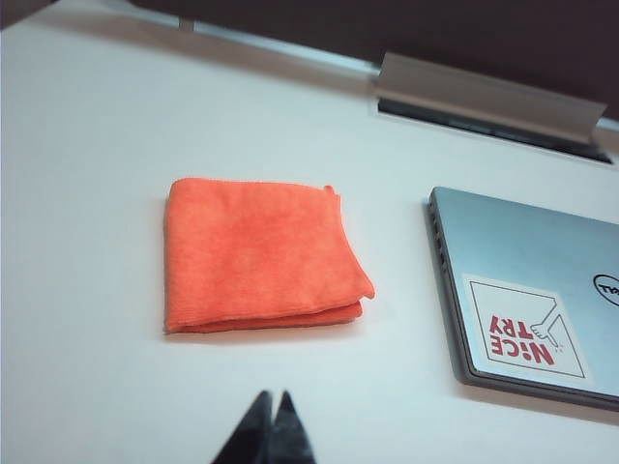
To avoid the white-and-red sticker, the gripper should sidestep left.
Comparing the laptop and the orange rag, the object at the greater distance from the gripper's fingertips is the laptop.
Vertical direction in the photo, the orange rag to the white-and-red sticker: down.
